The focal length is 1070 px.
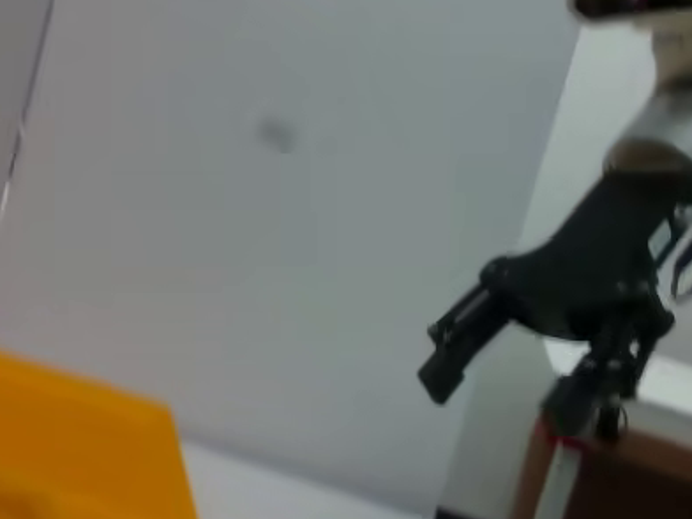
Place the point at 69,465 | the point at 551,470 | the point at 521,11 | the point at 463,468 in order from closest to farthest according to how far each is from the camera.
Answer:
the point at 69,465
the point at 521,11
the point at 551,470
the point at 463,468

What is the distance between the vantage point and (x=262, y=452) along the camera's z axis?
33.37 inches

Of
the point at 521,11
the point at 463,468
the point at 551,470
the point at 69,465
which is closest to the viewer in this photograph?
the point at 69,465

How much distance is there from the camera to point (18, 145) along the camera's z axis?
818 millimetres

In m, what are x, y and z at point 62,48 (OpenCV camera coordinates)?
(-0.213, -0.159, 0.804)

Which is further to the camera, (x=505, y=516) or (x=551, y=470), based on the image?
(x=505, y=516)

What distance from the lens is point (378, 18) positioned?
2.562ft

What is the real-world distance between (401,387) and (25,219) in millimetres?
318

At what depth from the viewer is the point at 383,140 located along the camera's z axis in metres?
0.80

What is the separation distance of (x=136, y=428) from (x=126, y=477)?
0.03 metres

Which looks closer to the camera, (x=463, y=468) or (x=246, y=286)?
(x=246, y=286)

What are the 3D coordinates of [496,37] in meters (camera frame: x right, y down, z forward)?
(0.108, -0.160, 0.775)

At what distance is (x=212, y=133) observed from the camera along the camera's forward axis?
80.7 cm

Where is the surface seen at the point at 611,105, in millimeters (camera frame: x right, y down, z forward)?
(630, -368, 2571)

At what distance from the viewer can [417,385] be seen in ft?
2.71

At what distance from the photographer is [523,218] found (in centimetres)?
79.6

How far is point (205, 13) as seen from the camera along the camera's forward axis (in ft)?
2.60

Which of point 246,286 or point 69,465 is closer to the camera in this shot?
point 69,465

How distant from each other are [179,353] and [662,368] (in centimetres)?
158.5

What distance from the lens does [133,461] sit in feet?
1.75

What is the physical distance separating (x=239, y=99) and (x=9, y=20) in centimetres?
17.0

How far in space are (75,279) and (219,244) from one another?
118 mm

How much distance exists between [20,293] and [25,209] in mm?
68
